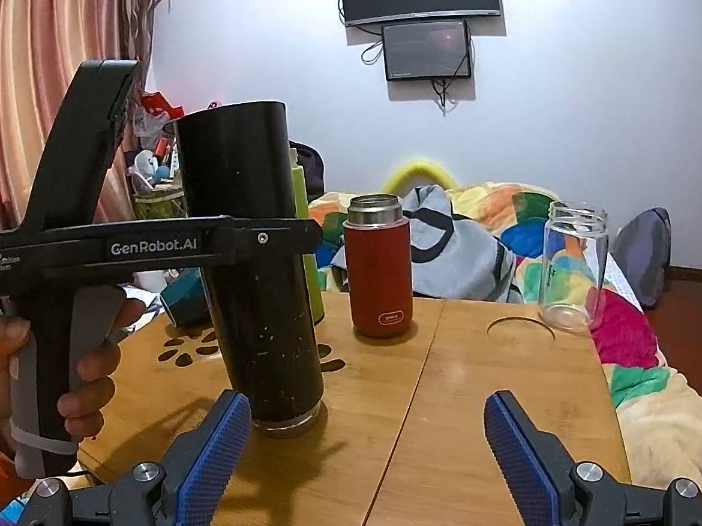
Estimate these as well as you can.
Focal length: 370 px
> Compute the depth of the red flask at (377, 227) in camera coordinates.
approx. 31.1 centimetres
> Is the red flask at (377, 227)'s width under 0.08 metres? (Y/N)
Y
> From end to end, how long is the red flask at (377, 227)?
approx. 13.3 centimetres
